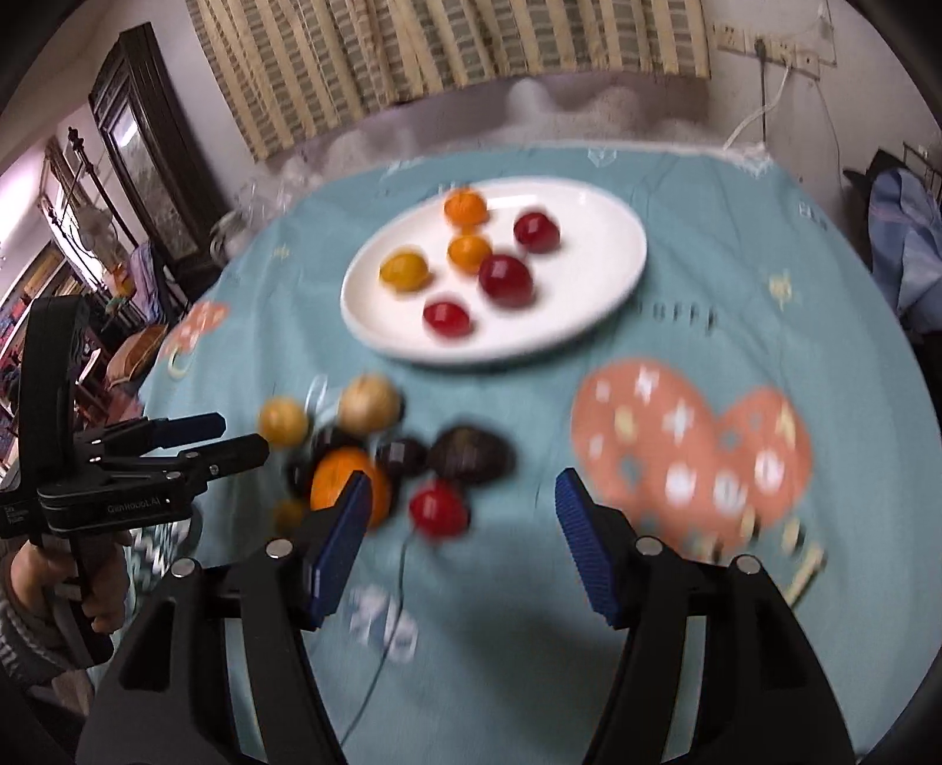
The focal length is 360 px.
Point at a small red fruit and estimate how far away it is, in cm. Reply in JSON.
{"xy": [440, 514], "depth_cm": 16.5}
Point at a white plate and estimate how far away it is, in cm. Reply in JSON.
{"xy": [596, 266], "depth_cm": 26.4}
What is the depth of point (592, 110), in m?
0.725
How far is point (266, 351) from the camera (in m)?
0.323
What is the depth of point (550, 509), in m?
0.170
